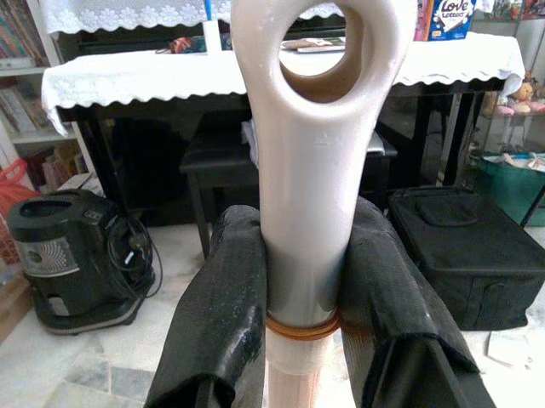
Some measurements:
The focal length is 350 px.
**Seen from the camera, which is farther off, the point at 525,29 or the point at 257,249?**
The point at 525,29.

**I'd like the distance from the camera to the point at 443,76. [cm]**
100.6 cm.

**dist the point at 257,249 to the point at 197,93, in cm?**
98.7 cm.

